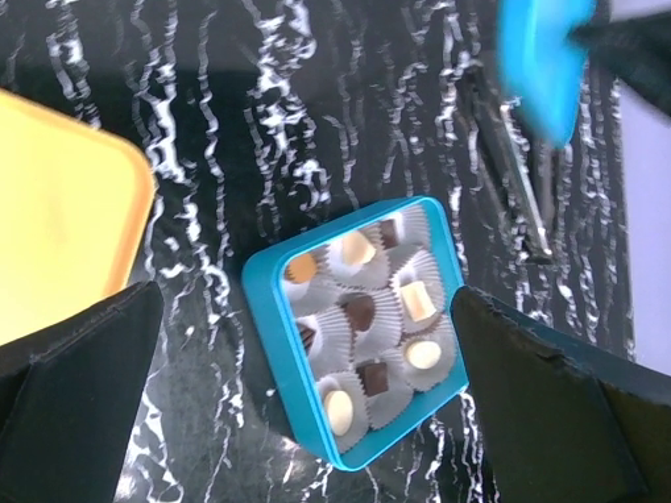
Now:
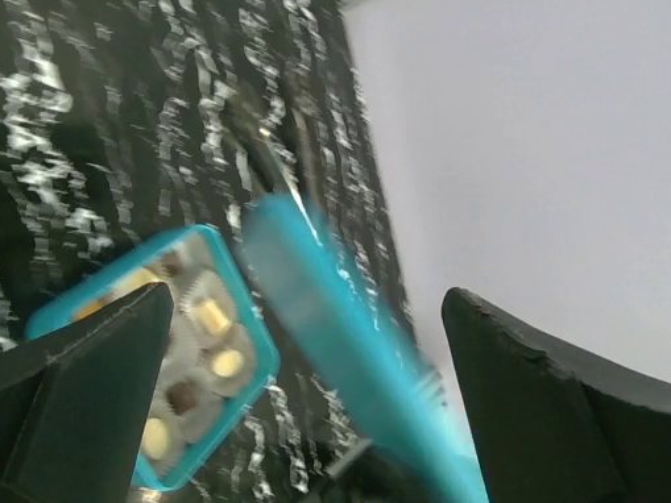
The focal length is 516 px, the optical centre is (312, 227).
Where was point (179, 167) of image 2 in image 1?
[410, 137]
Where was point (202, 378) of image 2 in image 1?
[397, 363]
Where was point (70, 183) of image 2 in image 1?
[305, 134]
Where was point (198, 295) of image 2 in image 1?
[406, 274]
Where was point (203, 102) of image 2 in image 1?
[445, 72]
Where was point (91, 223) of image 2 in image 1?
[316, 176]
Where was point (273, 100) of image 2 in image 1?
hidden
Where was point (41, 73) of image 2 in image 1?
[296, 19]
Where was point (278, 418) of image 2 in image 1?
[466, 431]
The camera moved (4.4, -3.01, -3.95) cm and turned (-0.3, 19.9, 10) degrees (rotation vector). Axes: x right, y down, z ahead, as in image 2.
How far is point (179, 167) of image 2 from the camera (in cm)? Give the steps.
Match in image 1: (410, 137)
Lens distortion: small
Corrected for the turn = (410, 137) rotated by (0.3, -19.9, -10) degrees = (212, 134)
Disparity in x = 212 − 179 = 33 px
Pixels from centre = 212 − 312 = -100 px
Depth = (focal length × move right − pixels from centre × move ahead) / disparity = (516 × 4.4 − (-100) × (-3.95)) / 33 = (2270.4 − 395) / 33 = 1875.4 / 33 = 56.8 cm
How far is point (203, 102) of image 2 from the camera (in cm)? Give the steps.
Match in image 1: (445, 72)
Lens distortion: small
Corrected for the turn = (445, 72) rotated by (0.3, -19.9, -10) degrees = (235, 67)
Disparity in y = 67 − 102 = -35 px
Pixels from centre = 67 − 227 = -160 px
Depth = (focal length × move down − pixels from centre × move ahead) / disparity = (516 × (-3.01) − (-160) × (-3.95)) / (-35) = (-1553.16 − 632) / (-35) = -2185.16 / (-35) = 62.4 cm
